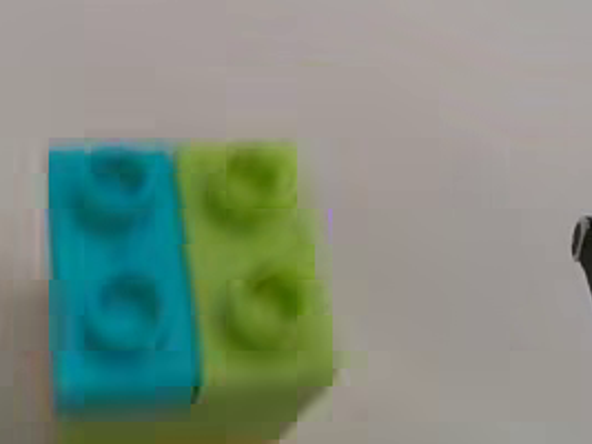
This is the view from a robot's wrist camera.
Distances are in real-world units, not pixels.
[INFO] Euclidean the spot at column 280, row 414–the spot at column 233, row 298: 0.017m
[INFO] spatial distance the spot at column 158, row 214 to the spot at column 151, row 229: 0.002m
[INFO] 3D distance between the spot at column 187, row 434 and the spot at column 282, row 163: 0.034m
[INFO] the spot at column 158, row 214 z-depth: 0.100m
[INFO] distance camera to the spot at column 280, row 414: 0.104m
[INFO] the spot at column 238, row 318 depth (from camera): 0.096m
[INFO] the spot at column 233, row 298 distance from viewpoint: 0.097m
[INFO] camera-to-spot at column 282, row 163 distance: 0.103m
